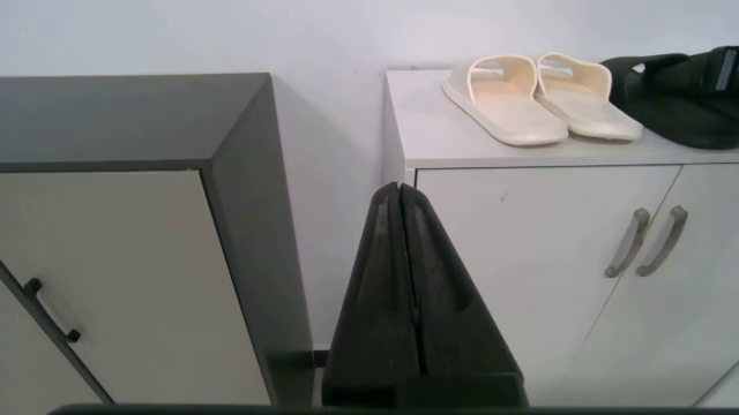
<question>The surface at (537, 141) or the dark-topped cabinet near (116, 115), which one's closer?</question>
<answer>The surface at (537, 141) is nearer.</answer>
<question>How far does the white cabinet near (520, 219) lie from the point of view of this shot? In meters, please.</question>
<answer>The white cabinet near (520, 219) sits about 0.427 meters away.</answer>
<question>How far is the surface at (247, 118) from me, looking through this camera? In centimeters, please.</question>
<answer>48.5 centimeters or so.</answer>
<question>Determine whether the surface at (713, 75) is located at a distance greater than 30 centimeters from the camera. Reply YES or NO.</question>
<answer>YES.</answer>
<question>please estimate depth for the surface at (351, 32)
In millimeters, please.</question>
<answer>Estimated at 603 millimeters.</answer>
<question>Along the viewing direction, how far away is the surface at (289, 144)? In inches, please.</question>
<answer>28.1 inches, roughly.</answer>
